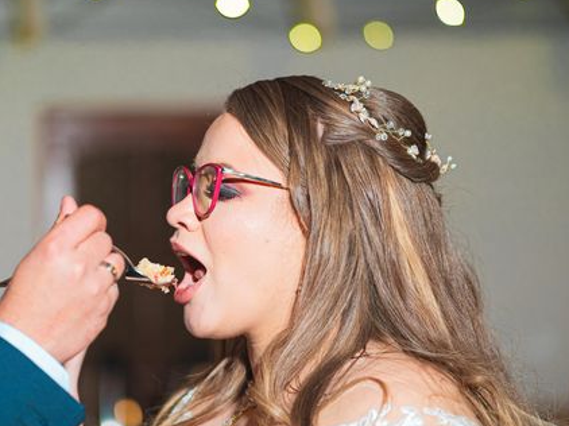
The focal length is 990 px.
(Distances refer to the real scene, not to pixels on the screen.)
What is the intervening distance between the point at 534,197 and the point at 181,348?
2497mm

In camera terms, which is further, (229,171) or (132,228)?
(132,228)

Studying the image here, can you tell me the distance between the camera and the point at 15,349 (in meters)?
1.48

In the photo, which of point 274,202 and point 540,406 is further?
point 540,406

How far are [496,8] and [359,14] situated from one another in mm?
822

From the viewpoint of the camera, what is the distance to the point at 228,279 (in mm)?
2128

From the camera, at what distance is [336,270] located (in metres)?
2.09

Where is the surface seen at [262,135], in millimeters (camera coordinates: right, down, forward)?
(-49, -169, 2157)

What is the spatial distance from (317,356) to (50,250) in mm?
693

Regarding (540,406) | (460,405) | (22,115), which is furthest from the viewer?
(22,115)

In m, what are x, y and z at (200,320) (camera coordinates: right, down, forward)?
(-0.18, 0.23, 2.12)

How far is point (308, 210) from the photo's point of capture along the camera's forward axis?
212 centimetres

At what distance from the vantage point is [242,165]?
2.15m

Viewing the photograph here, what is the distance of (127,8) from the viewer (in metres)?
5.94

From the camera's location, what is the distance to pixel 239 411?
2.24 metres

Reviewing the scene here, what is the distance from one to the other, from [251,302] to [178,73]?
4032 millimetres

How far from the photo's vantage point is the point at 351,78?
593 centimetres

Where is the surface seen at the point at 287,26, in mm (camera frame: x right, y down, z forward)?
(19, -1126, 5990)

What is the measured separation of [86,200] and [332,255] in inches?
181

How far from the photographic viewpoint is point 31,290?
1.54 m

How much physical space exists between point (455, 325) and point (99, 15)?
429cm

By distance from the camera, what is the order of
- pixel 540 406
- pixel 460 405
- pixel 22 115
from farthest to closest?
pixel 22 115 → pixel 540 406 → pixel 460 405

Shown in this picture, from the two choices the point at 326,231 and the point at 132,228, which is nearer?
the point at 326,231
